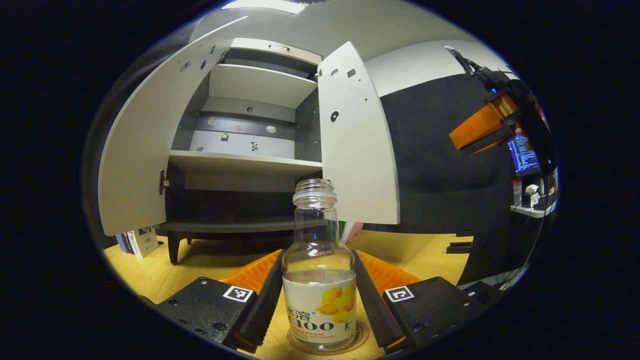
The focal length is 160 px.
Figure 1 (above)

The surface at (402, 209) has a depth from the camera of 73 centimeters.
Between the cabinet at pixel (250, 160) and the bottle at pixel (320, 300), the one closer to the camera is the bottle.
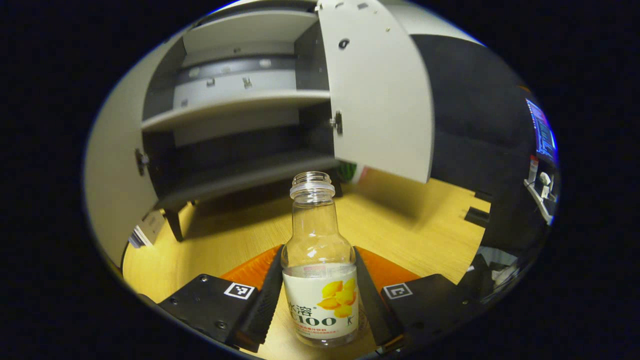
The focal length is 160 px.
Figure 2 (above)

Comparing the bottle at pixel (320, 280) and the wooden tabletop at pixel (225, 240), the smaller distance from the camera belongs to the bottle.
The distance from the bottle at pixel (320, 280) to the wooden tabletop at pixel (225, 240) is 35 centimeters.
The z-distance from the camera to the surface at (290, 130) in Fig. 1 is 75 centimeters.
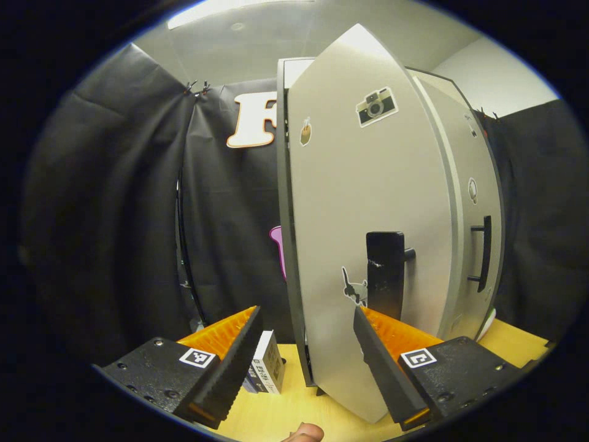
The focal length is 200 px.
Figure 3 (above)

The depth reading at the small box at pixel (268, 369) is 38 centimeters.
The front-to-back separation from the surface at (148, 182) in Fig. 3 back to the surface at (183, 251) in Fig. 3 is 15 centimeters.
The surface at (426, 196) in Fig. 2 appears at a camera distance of 42 centimeters.
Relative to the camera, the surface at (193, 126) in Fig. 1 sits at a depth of 48 centimeters.
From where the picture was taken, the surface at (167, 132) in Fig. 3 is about 55 centimeters away.
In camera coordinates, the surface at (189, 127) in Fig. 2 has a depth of 39 centimeters.
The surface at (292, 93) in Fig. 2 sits 33 centimeters from the camera.
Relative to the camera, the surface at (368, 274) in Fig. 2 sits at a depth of 9 centimeters.
